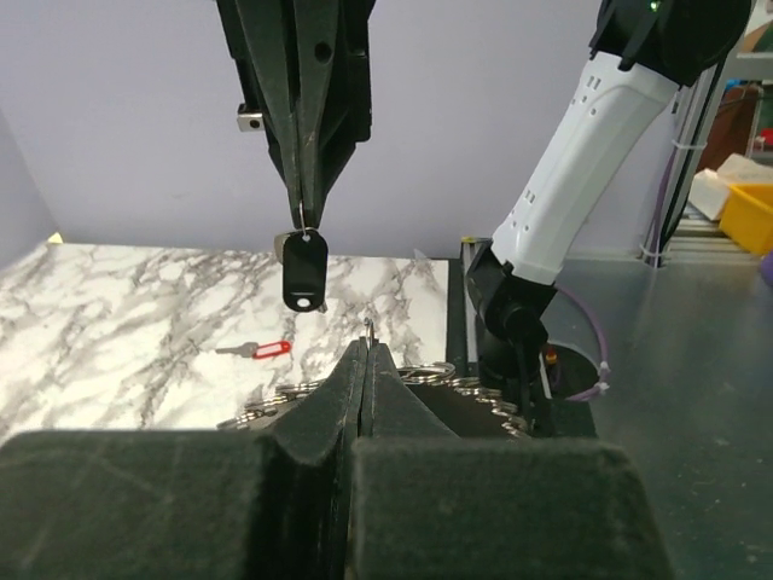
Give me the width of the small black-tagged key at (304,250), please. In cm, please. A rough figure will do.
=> Side to side, the width of the small black-tagged key at (304,250) is about 2 cm.
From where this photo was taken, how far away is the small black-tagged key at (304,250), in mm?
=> The depth of the small black-tagged key at (304,250) is 230 mm.
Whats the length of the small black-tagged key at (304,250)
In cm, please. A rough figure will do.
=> From one end to the other, the small black-tagged key at (304,250) is roughly 4 cm.
